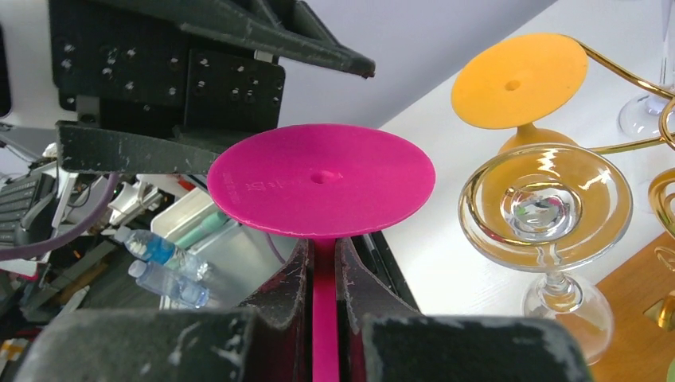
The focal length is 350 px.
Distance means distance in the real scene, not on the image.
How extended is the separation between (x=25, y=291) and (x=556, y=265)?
3.867 metres

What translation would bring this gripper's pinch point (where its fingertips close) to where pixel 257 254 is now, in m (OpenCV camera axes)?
(-0.183, 0.122, 0.653)

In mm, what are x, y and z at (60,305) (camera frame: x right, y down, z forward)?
(-2450, 994, 2998)

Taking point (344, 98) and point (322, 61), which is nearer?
point (322, 61)

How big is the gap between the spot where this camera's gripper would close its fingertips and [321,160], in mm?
41

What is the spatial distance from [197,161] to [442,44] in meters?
0.787

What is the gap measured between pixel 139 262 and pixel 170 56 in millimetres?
681

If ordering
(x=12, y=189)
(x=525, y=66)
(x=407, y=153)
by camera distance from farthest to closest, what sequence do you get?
(x=12, y=189)
(x=525, y=66)
(x=407, y=153)

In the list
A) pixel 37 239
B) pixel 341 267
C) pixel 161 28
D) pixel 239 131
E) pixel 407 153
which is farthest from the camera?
pixel 37 239

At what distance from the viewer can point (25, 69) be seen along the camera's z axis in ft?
0.453

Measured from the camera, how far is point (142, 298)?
254.1 cm

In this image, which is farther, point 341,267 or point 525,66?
point 525,66

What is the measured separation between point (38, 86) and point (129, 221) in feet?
4.416

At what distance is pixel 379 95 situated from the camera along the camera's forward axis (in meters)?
0.841

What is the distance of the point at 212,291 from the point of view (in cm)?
81.8

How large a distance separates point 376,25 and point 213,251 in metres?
0.682

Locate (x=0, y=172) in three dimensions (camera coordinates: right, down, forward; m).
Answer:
(-1.400, -0.087, 1.412)

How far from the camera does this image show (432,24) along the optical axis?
2.493 ft

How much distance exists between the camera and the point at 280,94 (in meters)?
0.191

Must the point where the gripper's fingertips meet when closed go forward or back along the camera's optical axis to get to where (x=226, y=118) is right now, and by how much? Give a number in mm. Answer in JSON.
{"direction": "forward", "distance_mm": 31}

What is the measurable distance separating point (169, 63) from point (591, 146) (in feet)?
1.913

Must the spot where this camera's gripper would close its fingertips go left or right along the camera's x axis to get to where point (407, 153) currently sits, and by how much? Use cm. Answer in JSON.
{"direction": "right", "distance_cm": 2.9}

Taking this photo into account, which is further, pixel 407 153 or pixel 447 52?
pixel 447 52

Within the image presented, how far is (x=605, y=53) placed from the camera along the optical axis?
58.8 centimetres

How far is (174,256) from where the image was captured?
79.6cm

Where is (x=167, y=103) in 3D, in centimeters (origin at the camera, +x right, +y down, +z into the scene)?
(-8.1, -4.3, 16.2)

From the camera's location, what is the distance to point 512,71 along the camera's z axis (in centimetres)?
21.3
